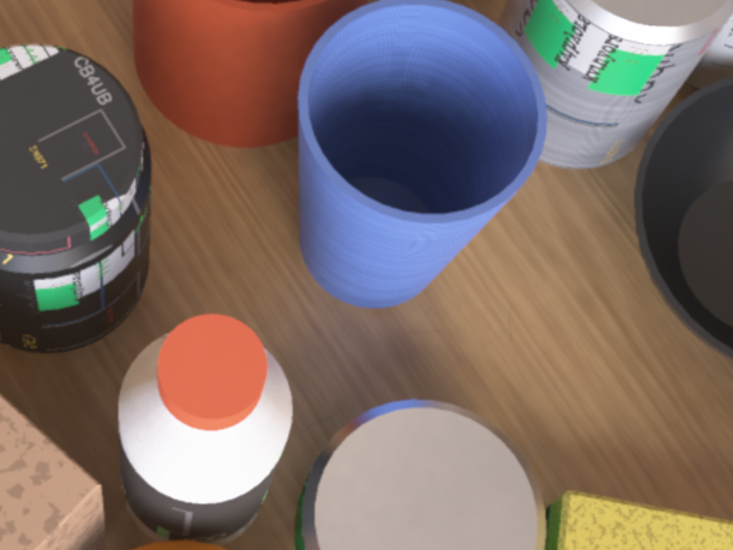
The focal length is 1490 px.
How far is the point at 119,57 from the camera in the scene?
0.59 m

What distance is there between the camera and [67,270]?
0.47m

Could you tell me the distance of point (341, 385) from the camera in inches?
21.94

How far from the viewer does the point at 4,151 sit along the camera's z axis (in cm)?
45.3

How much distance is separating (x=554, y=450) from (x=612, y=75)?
0.14 metres

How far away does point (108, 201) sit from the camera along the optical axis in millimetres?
452

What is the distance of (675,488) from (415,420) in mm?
111

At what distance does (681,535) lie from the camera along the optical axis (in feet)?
1.73

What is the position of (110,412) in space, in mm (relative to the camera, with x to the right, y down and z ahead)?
(-93, 50, 541)

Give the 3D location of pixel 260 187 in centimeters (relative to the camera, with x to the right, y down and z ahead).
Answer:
(-4.1, -3.4, 58.1)

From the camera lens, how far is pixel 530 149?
1.566 ft

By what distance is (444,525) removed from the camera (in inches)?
20.02

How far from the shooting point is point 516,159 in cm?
49.3

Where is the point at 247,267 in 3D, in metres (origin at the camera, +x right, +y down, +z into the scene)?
(-0.045, -0.003, 0.568)
